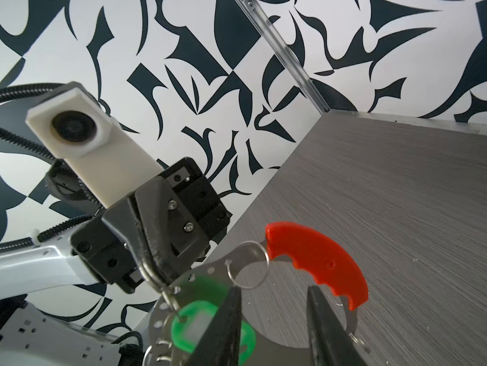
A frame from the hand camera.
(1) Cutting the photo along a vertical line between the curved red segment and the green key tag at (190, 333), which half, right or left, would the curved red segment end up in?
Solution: right
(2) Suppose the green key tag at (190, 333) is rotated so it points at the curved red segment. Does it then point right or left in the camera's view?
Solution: right
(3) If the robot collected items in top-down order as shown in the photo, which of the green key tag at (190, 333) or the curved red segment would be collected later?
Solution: the green key tag
